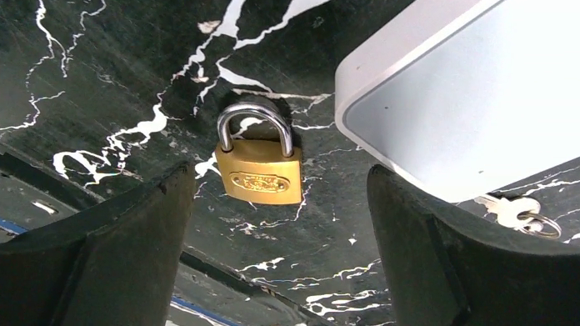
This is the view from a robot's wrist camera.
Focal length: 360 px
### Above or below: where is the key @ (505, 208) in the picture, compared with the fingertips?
The key @ (505, 208) appears below the fingertips in the picture.

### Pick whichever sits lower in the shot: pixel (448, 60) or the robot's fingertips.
The robot's fingertips are lower in the shot.

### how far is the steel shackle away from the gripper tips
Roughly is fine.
About 3 centimetres straight-line.

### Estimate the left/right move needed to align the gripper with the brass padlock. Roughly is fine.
About 1 centimetre left.

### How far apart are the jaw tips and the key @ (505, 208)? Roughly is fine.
I estimate 11 centimetres.

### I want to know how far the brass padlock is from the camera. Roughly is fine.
I'd estimate 15 centimetres.

